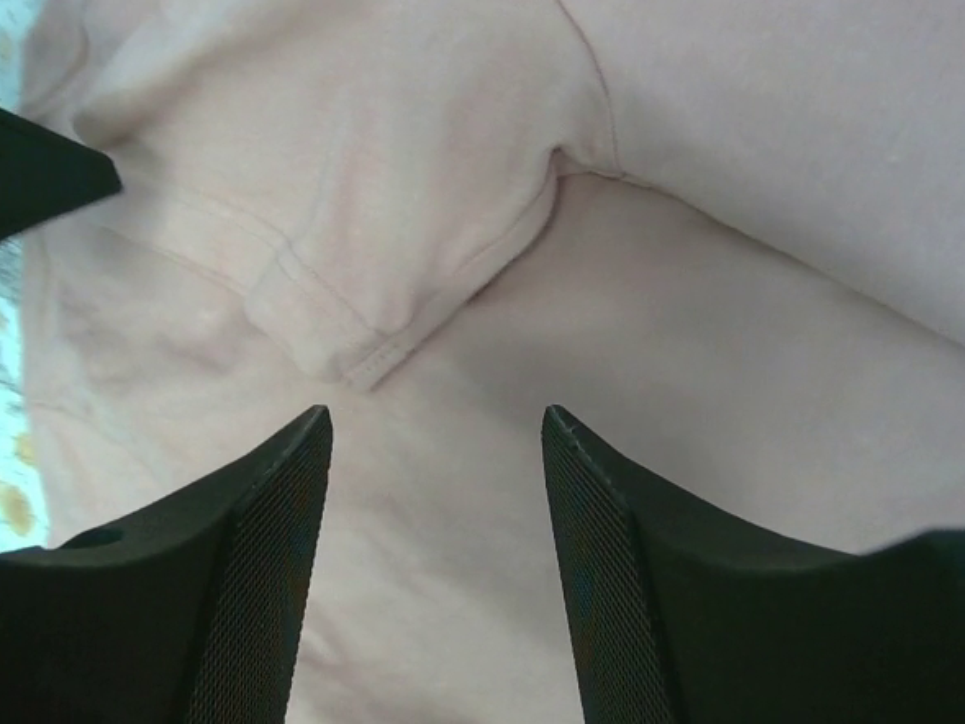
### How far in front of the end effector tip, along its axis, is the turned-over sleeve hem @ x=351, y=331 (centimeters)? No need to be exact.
roughly 6 centimetres

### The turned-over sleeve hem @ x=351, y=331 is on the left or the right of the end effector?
left

